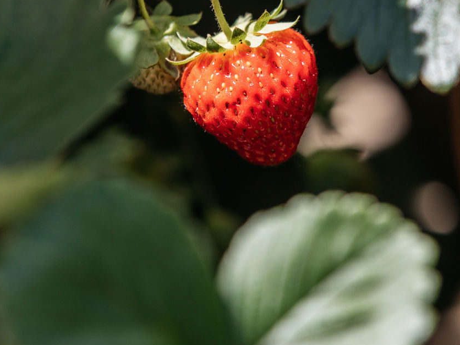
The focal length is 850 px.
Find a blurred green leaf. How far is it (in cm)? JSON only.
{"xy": [111, 295], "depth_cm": 13.7}
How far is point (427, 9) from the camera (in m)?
0.192
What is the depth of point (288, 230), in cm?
14.7
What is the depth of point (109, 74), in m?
0.156
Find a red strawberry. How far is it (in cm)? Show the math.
Location: (255, 95)
Opposite edges: (189, 112), (316, 76)
Span in the image = sqrt((316 - 189)**2 + (112 - 76)**2) = 132 px
Actual span ~ 3.3 cm
Distance from the camera = focal length * actual span / span in the image = 850 * 3.3 / 132 = 21.2 cm
